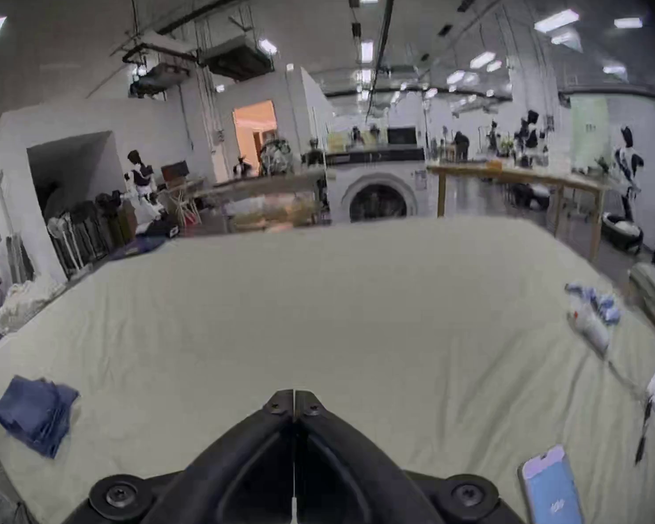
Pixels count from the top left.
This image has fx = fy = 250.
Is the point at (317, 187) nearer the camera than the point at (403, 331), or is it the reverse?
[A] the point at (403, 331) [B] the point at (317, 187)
A
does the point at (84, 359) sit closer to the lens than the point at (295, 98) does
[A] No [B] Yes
B
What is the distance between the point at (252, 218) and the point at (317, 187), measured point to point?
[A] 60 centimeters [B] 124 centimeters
A
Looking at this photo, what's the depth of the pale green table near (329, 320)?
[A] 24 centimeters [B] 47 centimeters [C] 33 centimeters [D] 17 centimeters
B
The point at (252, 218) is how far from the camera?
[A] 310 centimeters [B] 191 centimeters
B
